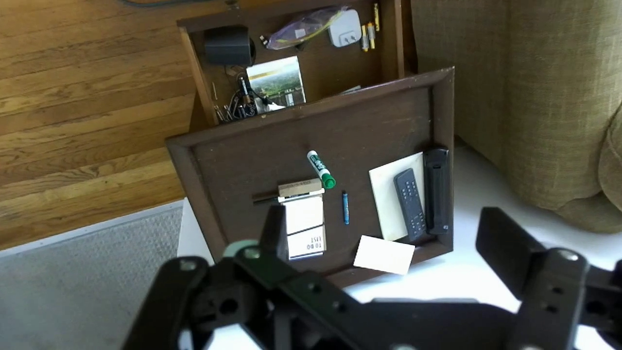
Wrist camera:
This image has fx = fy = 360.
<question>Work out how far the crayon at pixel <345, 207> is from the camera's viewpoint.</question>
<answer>72.1 cm</answer>
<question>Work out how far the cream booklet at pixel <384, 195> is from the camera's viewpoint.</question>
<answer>72.9 cm</answer>
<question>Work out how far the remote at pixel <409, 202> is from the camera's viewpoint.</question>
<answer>71.8 cm</answer>
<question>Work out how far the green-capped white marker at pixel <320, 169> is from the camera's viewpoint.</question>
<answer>58.7 cm</answer>
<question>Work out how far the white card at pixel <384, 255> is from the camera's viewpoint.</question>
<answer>79.1 cm</answer>
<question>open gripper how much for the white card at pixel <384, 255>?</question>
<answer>7.2 cm</answer>
